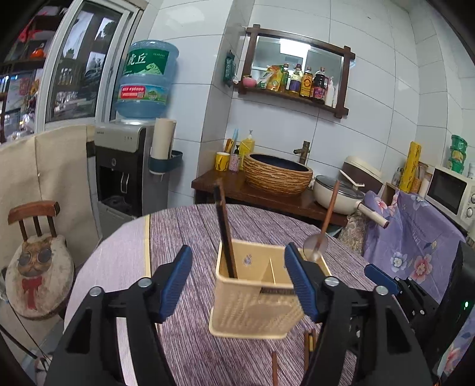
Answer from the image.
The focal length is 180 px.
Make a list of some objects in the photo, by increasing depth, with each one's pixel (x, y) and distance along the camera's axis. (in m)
beige plastic utensil holder: [262, 303], 0.184 m
brown wooden chopstick: [218, 192], 0.211 m
spoon with wooden handle: [317, 252], 0.220 m
blue water jug: [148, 74], 0.559 m
black water dispenser: [128, 190], 0.717 m
white cooking pot: [349, 199], 0.724 m
brown woven basin: [271, 174], 0.805 m
yellow cup: [221, 162], 1.089 m
yellow pump bottle: [247, 145], 1.123 m

